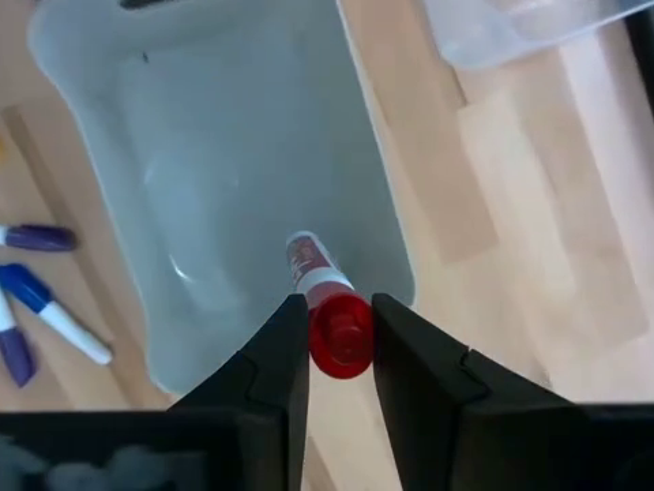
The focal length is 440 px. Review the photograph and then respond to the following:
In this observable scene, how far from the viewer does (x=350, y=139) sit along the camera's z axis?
25.5 centimetres

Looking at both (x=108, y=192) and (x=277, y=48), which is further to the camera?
(x=277, y=48)

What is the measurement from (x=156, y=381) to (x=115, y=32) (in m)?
0.179

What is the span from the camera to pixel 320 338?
0.099 meters

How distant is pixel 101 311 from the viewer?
0.277 meters

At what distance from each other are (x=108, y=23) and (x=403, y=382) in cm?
22.4

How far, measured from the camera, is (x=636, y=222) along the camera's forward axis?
1.097ft

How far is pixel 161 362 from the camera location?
0.216 metres

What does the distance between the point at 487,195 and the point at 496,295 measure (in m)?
0.071

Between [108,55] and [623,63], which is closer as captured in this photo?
[108,55]

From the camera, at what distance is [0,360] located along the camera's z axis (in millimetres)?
269

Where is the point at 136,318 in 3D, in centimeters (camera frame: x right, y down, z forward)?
(-12.3, 4.7, 28.1)

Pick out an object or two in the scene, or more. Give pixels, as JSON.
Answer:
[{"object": "red-capped white marker", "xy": [311, 266]}]

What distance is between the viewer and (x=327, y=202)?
29.1 centimetres

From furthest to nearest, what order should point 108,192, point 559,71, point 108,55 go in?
1. point 559,71
2. point 108,55
3. point 108,192

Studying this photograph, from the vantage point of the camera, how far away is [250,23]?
263mm

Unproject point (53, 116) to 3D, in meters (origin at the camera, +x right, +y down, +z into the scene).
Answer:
(-0.167, -0.079, 0.261)

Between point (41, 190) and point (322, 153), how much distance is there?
17.6 cm
